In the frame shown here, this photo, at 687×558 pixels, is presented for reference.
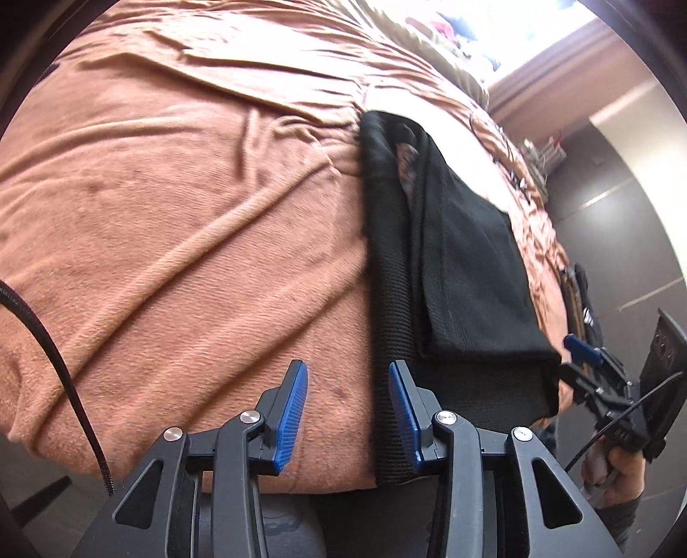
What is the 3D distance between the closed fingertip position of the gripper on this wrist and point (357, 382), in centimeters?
1.7

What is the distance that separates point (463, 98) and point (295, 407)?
957mm

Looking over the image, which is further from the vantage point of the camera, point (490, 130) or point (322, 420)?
point (490, 130)

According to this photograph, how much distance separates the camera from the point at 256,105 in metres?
0.18

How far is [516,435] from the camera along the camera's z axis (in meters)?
0.06

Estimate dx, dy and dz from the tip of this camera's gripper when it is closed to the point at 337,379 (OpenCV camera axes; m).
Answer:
(-0.004, 0.009, 0.005)

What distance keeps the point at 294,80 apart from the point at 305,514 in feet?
1.34

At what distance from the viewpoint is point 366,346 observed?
0.15 meters

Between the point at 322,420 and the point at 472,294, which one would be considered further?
the point at 472,294

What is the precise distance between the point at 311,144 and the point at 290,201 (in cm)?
7.0

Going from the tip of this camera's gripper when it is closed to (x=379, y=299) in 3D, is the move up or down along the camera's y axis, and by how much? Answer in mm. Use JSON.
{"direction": "up", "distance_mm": 34}

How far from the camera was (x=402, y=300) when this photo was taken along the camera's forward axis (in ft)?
0.51

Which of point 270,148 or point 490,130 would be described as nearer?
point 270,148

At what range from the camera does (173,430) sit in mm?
64

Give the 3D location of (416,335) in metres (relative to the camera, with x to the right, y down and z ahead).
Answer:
(0.041, 0.022, 0.147)

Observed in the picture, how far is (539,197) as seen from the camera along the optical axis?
680 mm

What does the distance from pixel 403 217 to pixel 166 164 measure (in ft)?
0.54

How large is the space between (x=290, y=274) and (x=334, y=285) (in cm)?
2.5

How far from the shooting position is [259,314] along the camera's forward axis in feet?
0.40

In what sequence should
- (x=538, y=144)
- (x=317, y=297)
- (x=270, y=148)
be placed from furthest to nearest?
(x=538, y=144)
(x=270, y=148)
(x=317, y=297)

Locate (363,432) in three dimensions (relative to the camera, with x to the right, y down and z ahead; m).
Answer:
(0.010, 0.073, 0.130)

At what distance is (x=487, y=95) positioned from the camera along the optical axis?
0.81 meters

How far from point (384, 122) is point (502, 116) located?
5.268 ft

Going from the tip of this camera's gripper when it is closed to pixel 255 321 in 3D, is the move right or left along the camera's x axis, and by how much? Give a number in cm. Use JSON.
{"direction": "left", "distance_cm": 4.2}

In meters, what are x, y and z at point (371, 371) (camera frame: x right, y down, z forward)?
(0.015, 0.042, 0.148)

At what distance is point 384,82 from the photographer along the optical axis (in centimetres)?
37.5

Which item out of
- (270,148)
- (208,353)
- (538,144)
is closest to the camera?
(208,353)
